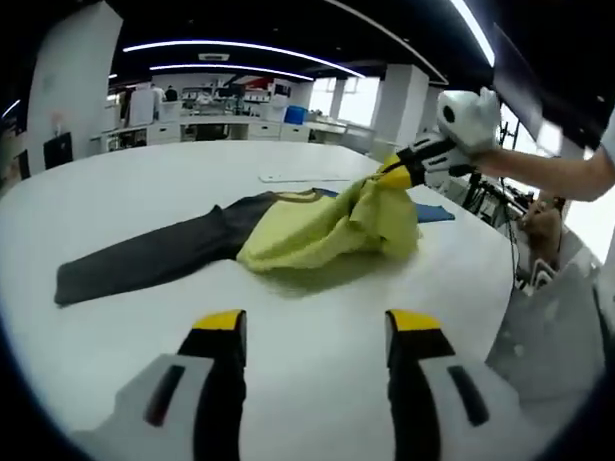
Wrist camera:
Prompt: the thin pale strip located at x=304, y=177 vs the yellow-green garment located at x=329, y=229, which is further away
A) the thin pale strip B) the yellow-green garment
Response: A

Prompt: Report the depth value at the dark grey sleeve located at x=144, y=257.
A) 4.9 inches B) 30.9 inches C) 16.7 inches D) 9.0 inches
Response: D

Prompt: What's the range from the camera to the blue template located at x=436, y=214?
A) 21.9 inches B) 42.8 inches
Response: A

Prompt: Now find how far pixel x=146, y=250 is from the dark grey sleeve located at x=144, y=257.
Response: 0.6 inches

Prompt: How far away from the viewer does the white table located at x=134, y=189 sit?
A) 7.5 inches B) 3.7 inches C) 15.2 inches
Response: C

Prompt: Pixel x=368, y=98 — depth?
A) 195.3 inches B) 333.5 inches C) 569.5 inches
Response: A

